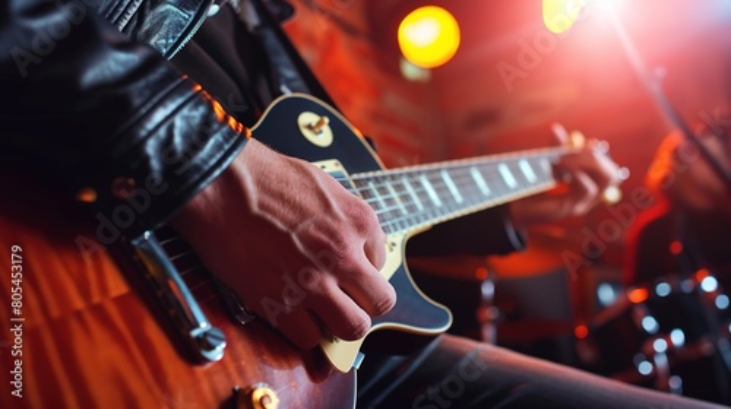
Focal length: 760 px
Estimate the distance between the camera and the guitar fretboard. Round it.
Roughly 90 cm.
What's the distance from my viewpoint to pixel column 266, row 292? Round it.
Roughly 56 cm.
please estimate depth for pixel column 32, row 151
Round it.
Roughly 50 cm.
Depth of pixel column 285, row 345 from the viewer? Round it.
Roughly 58 cm.
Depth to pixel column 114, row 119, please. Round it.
Roughly 50 cm.
